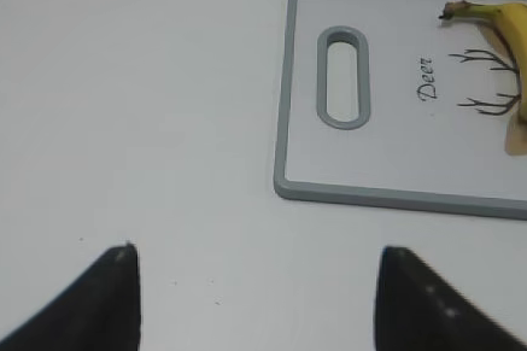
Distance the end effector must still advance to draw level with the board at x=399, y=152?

28.6 cm in the pointing direction.

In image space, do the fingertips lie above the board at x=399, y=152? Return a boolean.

False.

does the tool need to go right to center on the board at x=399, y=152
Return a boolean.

true

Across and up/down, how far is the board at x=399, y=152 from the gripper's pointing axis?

You'd move 10.4 cm to the right and 8.7 cm down.

